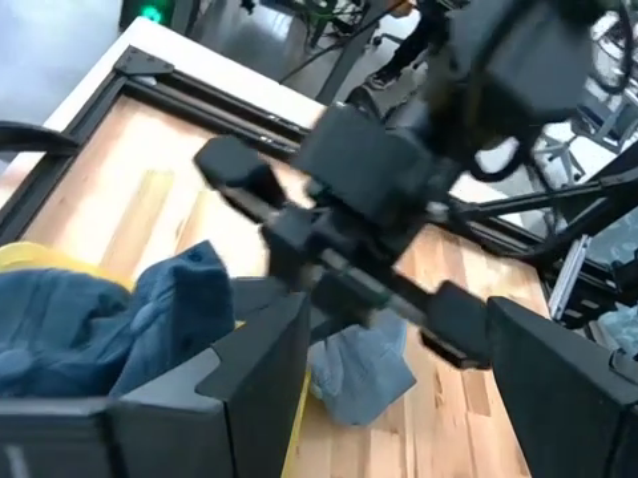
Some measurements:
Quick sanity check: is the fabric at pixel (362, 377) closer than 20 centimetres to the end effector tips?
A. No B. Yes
A. No

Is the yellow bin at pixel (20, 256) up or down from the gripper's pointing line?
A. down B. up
A. down

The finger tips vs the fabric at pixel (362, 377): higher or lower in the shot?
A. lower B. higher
B. higher

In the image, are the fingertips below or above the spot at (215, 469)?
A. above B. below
A. above

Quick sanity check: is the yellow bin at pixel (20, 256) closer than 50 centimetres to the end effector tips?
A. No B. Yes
B. Yes

